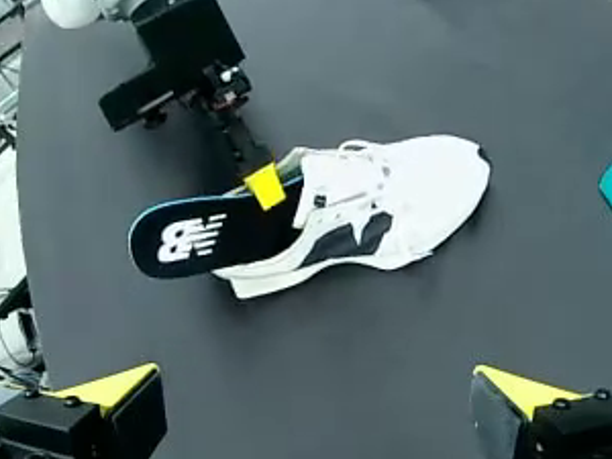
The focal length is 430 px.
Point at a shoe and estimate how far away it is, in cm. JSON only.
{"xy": [380, 207], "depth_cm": 37.4}
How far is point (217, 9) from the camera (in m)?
0.283
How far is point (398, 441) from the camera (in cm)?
35.5
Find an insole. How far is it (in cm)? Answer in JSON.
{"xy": [202, 235], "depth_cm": 33.8}
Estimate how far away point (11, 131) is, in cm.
168.7
